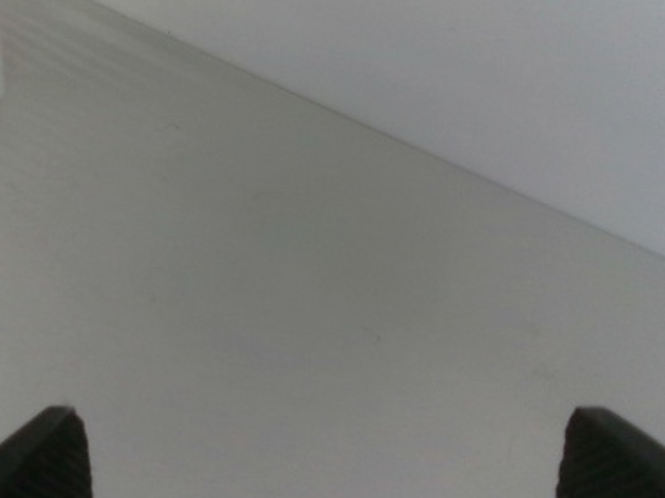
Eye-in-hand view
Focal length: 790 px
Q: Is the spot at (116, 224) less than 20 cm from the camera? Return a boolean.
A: False
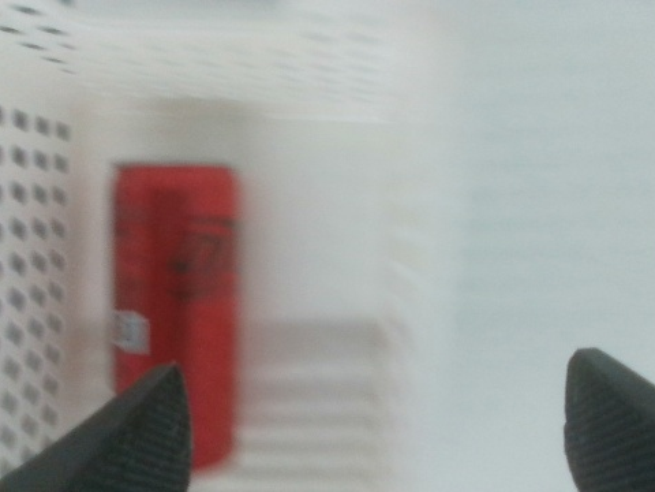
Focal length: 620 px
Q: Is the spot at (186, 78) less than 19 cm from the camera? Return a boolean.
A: False
